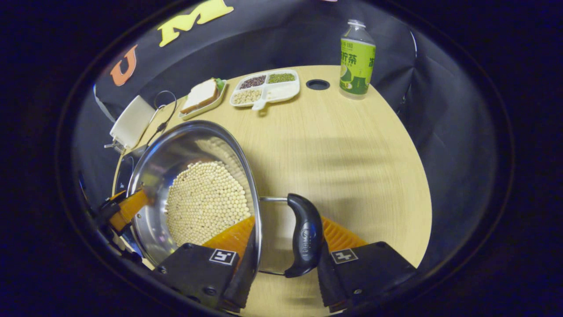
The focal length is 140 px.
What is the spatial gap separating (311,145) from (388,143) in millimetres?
132

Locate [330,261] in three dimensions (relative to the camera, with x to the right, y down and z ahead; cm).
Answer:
(2.7, 6.5, 5.9)

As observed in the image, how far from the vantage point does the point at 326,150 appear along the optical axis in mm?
199

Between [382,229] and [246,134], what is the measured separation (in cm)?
27.5

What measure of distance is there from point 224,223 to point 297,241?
121 mm

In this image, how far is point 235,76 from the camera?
47.4 centimetres

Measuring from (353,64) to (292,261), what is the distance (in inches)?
13.72

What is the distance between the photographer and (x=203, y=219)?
0.570 ft

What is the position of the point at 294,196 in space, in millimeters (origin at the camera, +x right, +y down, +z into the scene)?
(10, 34, 118)

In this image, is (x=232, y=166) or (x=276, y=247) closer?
(x=276, y=247)

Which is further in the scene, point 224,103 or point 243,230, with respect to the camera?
point 224,103

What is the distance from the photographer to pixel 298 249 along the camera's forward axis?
8.7 centimetres

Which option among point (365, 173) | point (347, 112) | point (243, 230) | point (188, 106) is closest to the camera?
point (243, 230)

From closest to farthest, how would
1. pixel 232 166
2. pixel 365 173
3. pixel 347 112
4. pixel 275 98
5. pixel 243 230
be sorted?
pixel 243 230
pixel 365 173
pixel 232 166
pixel 347 112
pixel 275 98

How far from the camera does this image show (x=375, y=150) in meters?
0.183

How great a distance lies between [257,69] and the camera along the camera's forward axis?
45.4cm

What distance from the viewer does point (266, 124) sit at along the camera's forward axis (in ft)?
0.811

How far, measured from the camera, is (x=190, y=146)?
20.6 centimetres

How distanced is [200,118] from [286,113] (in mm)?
233

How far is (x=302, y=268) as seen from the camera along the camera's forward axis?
7.4 centimetres

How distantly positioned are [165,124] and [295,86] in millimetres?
426

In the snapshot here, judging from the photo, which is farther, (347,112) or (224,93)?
(224,93)

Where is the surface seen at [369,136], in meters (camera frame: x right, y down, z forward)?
(0.141, -0.047, 0.196)
